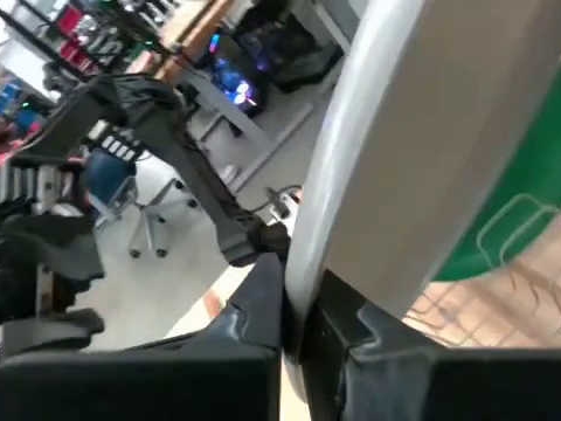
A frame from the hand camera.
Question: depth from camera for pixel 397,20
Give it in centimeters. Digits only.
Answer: 6.8

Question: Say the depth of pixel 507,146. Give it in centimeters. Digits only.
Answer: 17.8

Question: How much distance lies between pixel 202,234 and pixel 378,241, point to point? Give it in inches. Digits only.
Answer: 93.0

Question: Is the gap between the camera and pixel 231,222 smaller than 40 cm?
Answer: No

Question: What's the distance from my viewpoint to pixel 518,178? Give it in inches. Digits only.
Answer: 16.8

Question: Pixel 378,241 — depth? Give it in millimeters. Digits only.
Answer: 151

